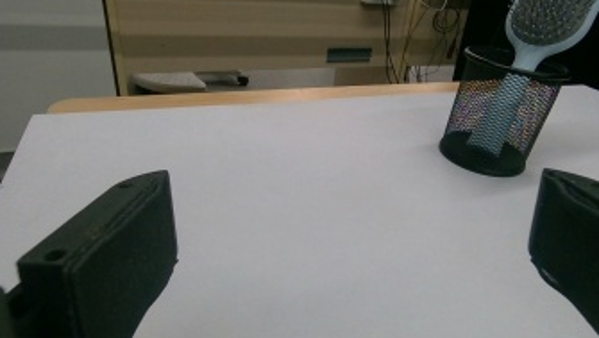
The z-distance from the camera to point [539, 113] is 32.2 cm.
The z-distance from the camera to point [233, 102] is 48.9 cm.
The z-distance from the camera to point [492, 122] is 33.1 cm.
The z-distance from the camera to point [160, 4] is 126.6 cm.
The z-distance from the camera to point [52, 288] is 5.8 cm.
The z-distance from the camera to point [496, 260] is 24.9 cm.
